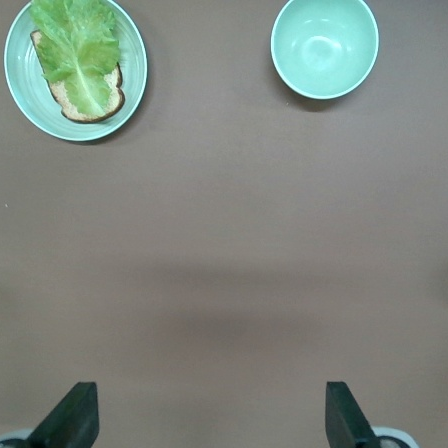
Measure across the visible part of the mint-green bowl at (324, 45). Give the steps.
Actual span ≈ 13.5 cm
Edges: (271, 50), (378, 50)
Span in the image = 378 - 271 = 107 px
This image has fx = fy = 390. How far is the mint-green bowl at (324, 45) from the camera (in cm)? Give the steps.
Distance = focal length × actual span / span in the image = 390 × 13.5 / 107 = 49.2 cm
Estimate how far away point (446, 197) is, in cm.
56.1
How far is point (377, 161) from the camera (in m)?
0.556
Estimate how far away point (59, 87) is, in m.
0.532
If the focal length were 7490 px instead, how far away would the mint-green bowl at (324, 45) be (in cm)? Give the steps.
Distance = focal length × actual span / span in the image = 7490 × 13.5 / 107 = 945.0 cm
